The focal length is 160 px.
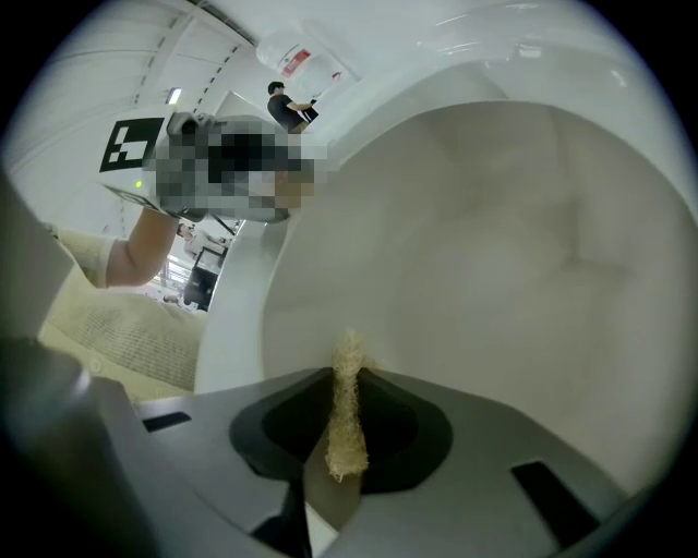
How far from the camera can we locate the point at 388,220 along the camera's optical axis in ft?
0.51

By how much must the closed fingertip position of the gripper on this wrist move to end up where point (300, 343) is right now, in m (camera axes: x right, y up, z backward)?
(-0.027, 0.007, -0.012)

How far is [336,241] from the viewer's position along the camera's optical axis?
5.87 inches

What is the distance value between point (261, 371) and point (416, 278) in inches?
5.83

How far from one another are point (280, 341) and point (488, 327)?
0.16 metres

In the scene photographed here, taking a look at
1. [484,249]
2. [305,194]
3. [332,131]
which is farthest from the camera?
[332,131]

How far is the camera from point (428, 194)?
0.14 m

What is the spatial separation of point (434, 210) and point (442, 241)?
0.106 feet

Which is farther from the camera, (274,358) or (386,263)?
(386,263)

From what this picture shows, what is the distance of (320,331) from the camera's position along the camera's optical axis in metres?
0.13

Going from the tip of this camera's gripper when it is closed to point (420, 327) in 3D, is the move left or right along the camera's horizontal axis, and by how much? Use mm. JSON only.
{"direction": "right", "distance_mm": 69}

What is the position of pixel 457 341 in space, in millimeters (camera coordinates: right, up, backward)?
(86, -45, -109)

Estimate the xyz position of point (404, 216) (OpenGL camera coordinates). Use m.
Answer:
(0.057, 0.065, -0.152)

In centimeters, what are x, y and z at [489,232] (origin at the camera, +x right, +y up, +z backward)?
(12.7, 4.4, -11.7)

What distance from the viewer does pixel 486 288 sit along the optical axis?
0.11m

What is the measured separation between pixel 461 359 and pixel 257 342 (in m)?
0.16

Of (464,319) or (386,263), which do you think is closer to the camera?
(464,319)

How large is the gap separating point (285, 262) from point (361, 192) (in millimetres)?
94

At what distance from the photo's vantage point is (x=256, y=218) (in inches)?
5.62

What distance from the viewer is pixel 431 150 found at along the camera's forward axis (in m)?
0.12

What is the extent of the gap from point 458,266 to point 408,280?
0.152ft

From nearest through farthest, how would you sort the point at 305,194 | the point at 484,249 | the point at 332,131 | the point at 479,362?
the point at 479,362 → the point at 484,249 → the point at 305,194 → the point at 332,131

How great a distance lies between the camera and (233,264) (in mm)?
175

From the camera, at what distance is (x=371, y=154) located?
12.7cm

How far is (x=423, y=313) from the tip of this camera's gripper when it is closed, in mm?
81

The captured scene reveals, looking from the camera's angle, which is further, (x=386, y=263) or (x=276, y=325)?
(x=386, y=263)
